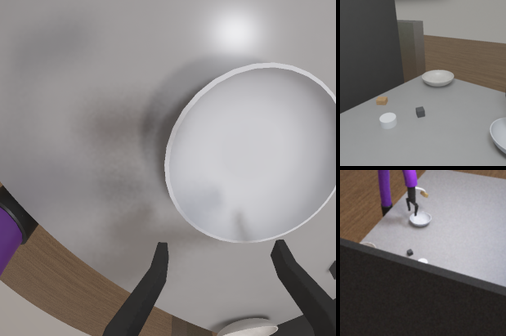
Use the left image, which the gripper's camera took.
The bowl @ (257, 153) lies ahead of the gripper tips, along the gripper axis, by 7.3 centimeters.
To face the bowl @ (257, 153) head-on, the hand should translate 3.7 centimeters to the right and 4.1 centimeters up.
